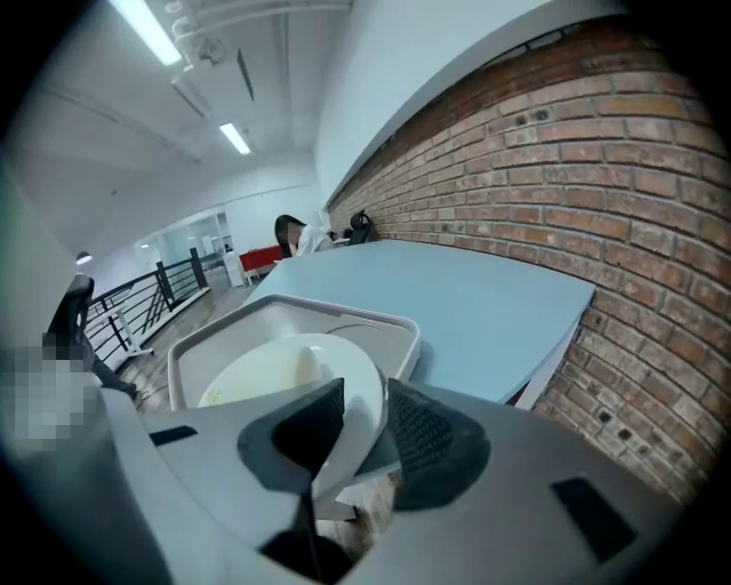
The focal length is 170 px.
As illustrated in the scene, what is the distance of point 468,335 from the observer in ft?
0.686

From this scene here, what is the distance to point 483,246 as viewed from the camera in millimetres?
573

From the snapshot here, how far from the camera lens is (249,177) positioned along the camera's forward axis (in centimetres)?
310.4

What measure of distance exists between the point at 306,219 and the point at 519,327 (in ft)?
14.401

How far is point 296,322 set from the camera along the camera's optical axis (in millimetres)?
255

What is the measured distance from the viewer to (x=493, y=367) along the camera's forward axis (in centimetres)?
15.5

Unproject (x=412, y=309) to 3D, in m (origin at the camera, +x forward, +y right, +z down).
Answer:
(0.284, 0.079, 0.022)

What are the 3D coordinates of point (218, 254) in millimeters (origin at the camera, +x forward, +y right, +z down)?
(3698, -3875, -1106)

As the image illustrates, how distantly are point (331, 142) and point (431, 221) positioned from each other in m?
1.863

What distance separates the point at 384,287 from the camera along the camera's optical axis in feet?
1.269

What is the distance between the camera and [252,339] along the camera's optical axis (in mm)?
221

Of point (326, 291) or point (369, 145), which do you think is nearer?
point (326, 291)

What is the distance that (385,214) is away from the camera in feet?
4.165

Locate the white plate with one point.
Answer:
[280, 368]

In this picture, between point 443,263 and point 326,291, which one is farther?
point 443,263

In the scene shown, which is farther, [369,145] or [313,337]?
[369,145]

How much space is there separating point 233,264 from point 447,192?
451.9 cm

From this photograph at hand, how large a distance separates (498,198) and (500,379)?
23.95 inches
